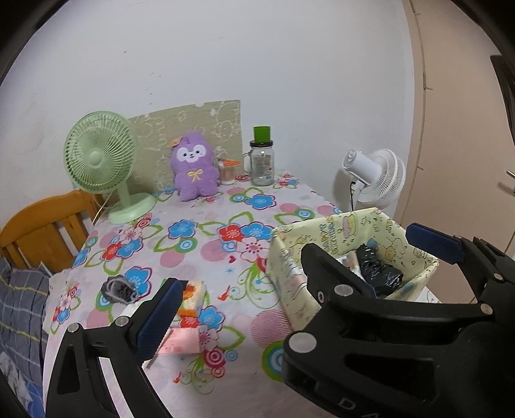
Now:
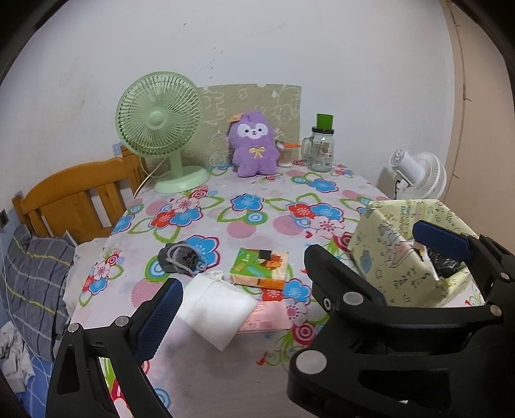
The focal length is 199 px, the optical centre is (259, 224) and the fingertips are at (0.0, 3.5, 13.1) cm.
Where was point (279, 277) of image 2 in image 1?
[190, 307]
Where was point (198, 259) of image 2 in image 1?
[131, 291]
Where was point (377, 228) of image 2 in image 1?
[278, 257]
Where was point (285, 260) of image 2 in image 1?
[198, 289]
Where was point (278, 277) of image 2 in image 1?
[189, 307]
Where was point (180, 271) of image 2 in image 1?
[119, 301]
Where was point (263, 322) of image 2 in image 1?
[176, 347]
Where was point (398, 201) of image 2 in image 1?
[319, 218]
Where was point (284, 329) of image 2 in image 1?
[196, 353]
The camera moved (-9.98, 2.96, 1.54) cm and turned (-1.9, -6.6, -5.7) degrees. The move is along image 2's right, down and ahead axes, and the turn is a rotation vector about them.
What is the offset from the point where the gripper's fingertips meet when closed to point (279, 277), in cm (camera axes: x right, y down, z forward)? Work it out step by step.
In image 1: (190, 307)
Lens distortion: too large to triangulate
Depth by eye ≈ 23.6 cm
Right of the camera ≈ 2.5 cm
Down from the camera ≈ 6.5 cm
Offset = (right, down, depth) − fingertips = (2.5, 6.5, 23.6) − (0.0, 3.5, 13.1) = (2.5, 3.0, 10.5) cm
Is that point where the fingertips would close? no
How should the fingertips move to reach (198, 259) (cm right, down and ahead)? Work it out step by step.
In image 1: (131, 291)
Lens distortion: too large to triangulate
Depth by eye ≈ 27.7 cm
Right of the camera ≈ -9.0 cm
Down from the camera ≈ 5.1 cm
Offset = (right, down, depth) − fingertips = (-9.0, 5.1, 27.7) − (0.0, 3.5, 13.1) = (-9.0, 1.6, 14.6) cm
Is that point where the fingertips would close? no
